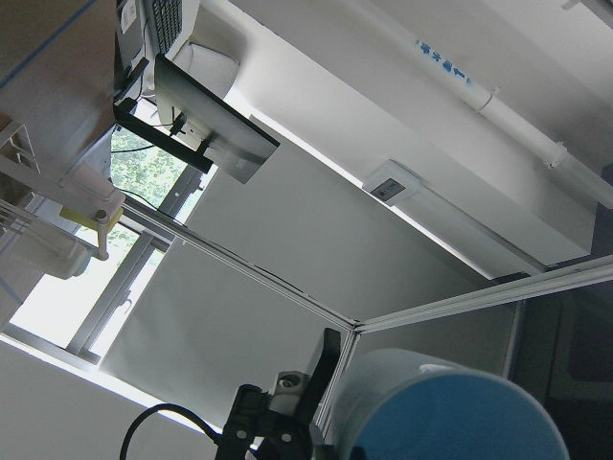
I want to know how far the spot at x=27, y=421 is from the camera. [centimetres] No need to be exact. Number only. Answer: 204
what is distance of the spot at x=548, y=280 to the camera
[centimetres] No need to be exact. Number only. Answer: 85
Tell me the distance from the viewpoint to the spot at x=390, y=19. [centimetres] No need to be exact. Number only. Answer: 231
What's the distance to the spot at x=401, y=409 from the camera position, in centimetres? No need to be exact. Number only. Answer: 21
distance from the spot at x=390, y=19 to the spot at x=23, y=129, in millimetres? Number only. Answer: 2106
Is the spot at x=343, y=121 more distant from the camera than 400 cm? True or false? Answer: false
